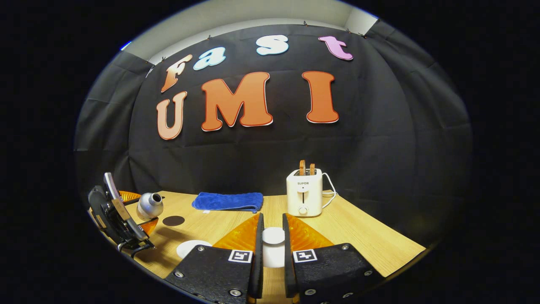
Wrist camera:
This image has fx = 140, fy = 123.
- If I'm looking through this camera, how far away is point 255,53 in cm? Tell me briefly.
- The distance from the camera to point 255,53 is 56.1 centimeters.
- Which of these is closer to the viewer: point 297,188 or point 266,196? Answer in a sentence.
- Looking at point 297,188 and point 266,196, what sits nearer the lens is point 297,188.
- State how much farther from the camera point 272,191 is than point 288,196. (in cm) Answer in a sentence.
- The distance from the camera to point 272,191 exceeds that to point 288,196 by 22.8 centimeters.
